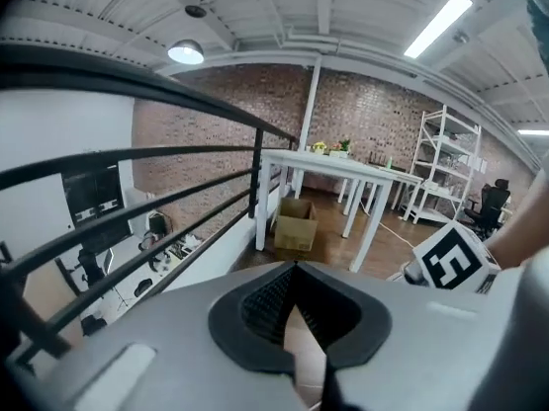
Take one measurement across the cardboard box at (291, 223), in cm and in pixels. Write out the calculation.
Real size ≈ 29.0 cm
Edges: (276, 222), (316, 227)
Apparent size = √((316 − 276)² + (227 − 222)²) = 40 px
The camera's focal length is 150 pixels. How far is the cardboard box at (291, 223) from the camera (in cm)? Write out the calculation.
Distance = focal length × real size / apparent size = 150 × 29.0 / 40 = 108.8 cm
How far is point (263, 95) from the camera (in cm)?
238.4
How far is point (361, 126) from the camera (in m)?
2.276
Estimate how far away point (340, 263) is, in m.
1.064
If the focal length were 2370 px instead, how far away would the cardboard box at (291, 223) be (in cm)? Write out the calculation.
Distance = focal length × real size / apparent size = 2370 × 29.0 / 40 = 1718.2 cm
